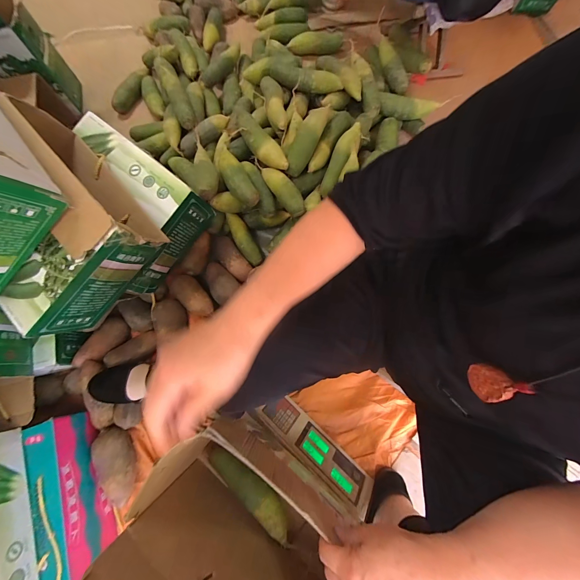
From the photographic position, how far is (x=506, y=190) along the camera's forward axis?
17.7cm

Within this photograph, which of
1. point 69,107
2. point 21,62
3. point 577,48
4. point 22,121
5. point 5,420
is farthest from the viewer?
point 69,107

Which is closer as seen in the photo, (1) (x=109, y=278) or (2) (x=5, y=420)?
(1) (x=109, y=278)

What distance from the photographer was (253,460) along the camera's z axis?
351 millimetres

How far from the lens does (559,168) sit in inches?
5.94

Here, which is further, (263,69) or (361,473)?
(263,69)

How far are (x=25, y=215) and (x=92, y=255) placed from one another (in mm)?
95

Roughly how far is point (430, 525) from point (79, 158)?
3.353 ft

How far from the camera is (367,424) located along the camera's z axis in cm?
68.0

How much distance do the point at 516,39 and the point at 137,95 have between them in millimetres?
1378

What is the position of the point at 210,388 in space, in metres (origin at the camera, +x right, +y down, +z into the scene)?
(-0.070, 0.087, 0.239)

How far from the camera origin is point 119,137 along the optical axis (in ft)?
2.064

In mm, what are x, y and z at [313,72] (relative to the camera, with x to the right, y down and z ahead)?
(66, -611, 761)

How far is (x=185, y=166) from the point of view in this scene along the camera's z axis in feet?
2.489

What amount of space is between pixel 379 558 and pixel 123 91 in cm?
131.6

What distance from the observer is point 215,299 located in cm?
74.2

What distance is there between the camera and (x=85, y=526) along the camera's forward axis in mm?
555

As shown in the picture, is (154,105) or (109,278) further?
(154,105)

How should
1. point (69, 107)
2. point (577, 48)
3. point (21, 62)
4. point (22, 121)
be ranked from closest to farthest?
point (577, 48)
point (22, 121)
point (21, 62)
point (69, 107)

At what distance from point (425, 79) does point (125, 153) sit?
1041mm

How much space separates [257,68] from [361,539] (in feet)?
3.558

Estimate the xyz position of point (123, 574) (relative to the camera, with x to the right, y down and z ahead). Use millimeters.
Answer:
(-168, 288, 274)

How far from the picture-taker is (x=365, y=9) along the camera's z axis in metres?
1.041
